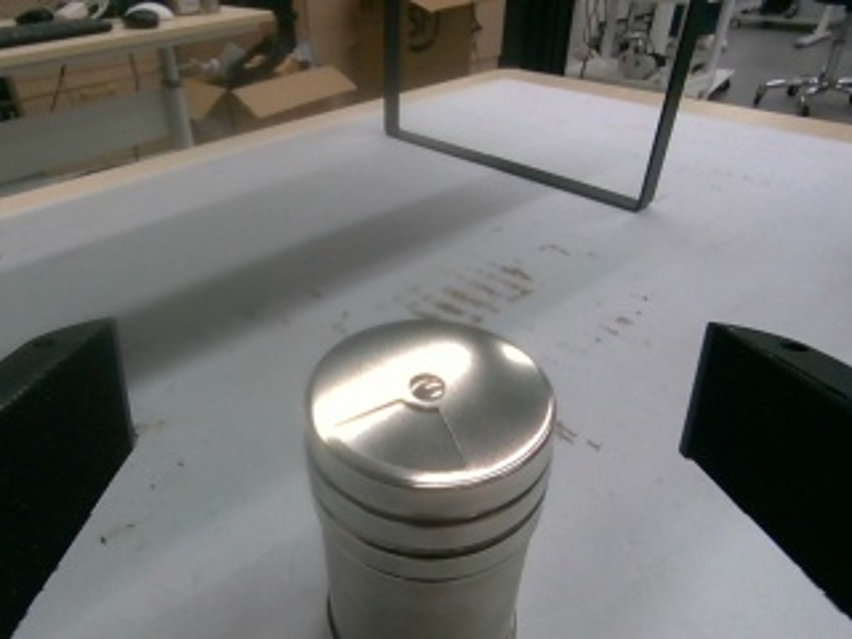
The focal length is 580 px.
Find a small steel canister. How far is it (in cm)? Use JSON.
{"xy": [429, 400], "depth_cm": 9.1}
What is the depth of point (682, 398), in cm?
20.2
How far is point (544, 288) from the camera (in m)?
0.262
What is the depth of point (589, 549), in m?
0.156
